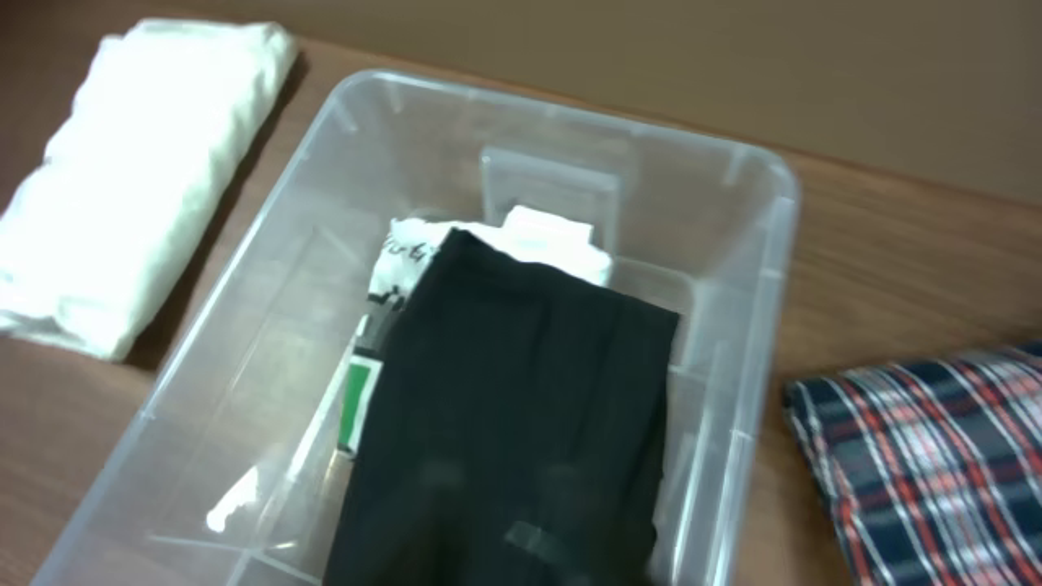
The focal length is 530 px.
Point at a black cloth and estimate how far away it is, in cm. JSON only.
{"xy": [521, 406], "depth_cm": 28.5}
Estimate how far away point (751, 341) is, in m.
0.243
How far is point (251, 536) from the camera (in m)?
0.349
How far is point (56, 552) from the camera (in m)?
0.237
